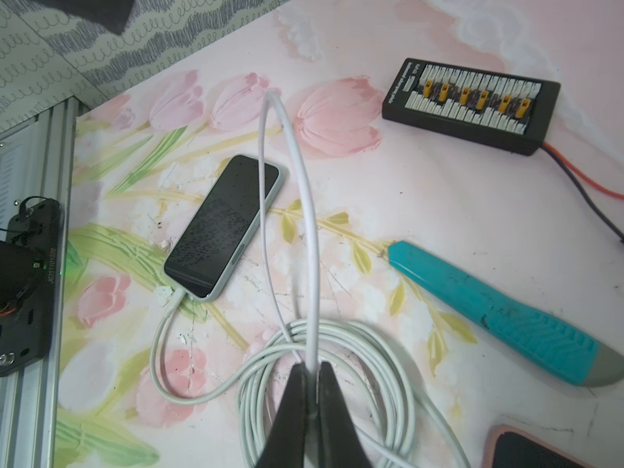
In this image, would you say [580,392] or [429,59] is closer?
[580,392]

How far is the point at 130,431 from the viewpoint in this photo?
0.759 feet

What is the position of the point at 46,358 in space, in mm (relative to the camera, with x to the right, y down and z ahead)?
(-283, 123, 277)

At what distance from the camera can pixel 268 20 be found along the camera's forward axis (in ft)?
1.32

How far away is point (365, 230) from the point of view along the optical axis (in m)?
0.25

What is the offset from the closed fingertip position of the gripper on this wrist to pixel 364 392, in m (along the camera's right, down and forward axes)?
(0.039, 0.060, 0.099)

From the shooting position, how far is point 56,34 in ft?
1.24

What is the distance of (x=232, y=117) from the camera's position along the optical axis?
343mm

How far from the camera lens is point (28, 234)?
0.33 m

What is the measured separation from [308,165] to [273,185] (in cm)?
4.6

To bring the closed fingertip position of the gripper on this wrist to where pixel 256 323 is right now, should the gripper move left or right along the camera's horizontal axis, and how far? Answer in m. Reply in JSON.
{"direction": "left", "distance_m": 0.050}

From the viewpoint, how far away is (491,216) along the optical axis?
22.9cm

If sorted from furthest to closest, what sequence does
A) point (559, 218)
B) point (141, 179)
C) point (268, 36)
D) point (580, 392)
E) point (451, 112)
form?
point (268, 36) → point (141, 179) → point (451, 112) → point (559, 218) → point (580, 392)

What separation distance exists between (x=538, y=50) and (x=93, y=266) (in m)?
0.54

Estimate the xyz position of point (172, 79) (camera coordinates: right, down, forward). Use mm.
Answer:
(-219, -227, 403)

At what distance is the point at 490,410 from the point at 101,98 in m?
0.68

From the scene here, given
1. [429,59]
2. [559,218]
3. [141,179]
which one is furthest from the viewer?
[141,179]

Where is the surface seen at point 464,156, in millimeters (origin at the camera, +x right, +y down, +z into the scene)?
(147, -70, 253)

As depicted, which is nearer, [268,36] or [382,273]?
[382,273]

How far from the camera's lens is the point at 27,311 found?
291mm

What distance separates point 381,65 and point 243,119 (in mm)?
183

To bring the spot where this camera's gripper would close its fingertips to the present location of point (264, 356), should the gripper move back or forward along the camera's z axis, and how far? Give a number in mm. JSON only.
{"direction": "forward", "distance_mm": 122}

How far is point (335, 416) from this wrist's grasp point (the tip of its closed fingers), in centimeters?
2.8

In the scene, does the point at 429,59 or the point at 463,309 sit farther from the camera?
the point at 429,59

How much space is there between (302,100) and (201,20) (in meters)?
0.28

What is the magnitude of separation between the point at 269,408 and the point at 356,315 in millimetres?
99

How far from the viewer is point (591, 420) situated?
0.565ft
